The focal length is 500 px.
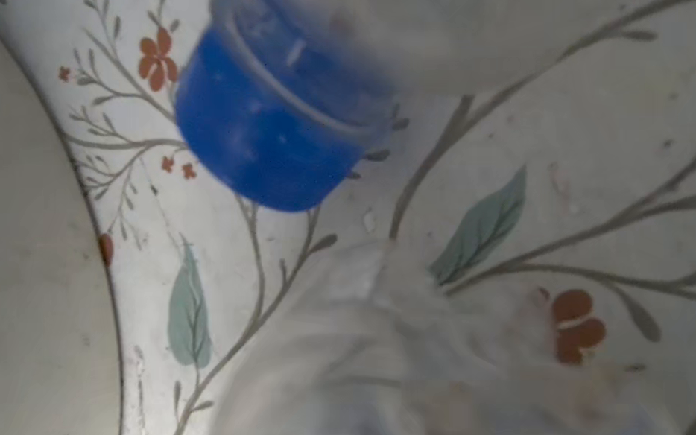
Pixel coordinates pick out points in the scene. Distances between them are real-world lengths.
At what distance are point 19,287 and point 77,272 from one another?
0.59 inches

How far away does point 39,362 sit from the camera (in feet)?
0.381

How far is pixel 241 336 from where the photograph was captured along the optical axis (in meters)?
0.123

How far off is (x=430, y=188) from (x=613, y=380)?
4.7 cm

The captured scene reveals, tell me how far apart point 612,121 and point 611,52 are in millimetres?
10

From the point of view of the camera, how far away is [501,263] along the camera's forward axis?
0.092 meters

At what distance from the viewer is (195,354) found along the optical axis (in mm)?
130

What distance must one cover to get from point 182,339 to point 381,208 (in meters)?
0.065

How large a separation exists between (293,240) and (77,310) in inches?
2.30

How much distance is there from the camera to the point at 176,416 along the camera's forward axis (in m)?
0.135

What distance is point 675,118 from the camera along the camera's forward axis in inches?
3.07

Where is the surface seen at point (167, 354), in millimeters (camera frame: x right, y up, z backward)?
(-47, -34, -134)

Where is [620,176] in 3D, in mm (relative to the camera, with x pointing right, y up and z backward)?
(46, 6, -82)

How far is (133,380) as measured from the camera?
0.459ft

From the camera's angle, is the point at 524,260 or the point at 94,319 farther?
the point at 94,319

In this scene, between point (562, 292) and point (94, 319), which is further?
point (94, 319)

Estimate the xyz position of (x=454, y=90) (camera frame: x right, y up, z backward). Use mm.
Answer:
(20, 22, -92)

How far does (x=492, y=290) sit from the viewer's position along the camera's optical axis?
94mm

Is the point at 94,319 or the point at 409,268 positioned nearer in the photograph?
the point at 409,268

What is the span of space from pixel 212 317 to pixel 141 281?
24 mm

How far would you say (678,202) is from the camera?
7.9 centimetres
